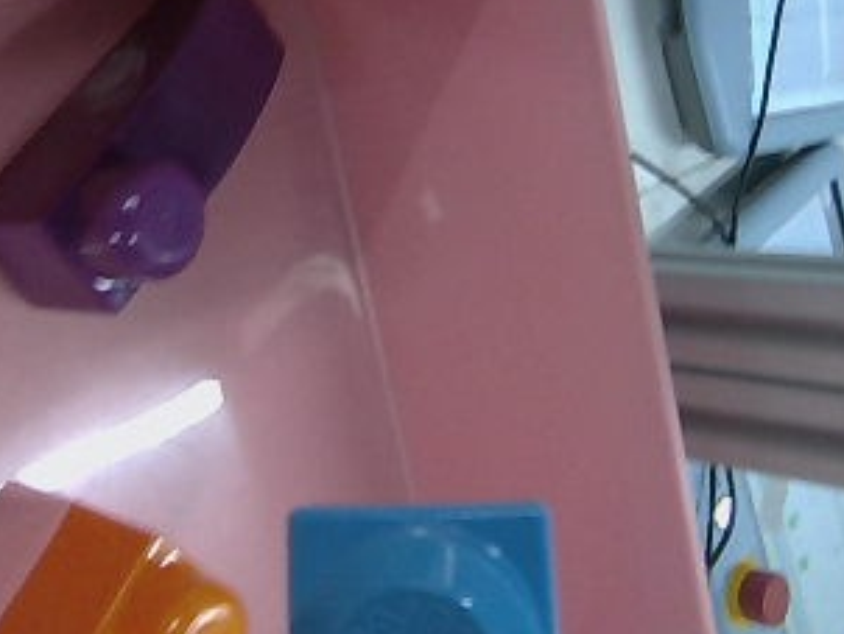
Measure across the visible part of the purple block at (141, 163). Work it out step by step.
Real span ≈ 9.4 cm
Endpoints: (23, 294), (267, 25)
Apparent span = √((267 − 23)² + (294 − 25)²) = 363 px
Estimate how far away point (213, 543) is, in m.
0.365
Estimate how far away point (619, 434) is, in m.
0.356
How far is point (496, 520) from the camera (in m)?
0.151
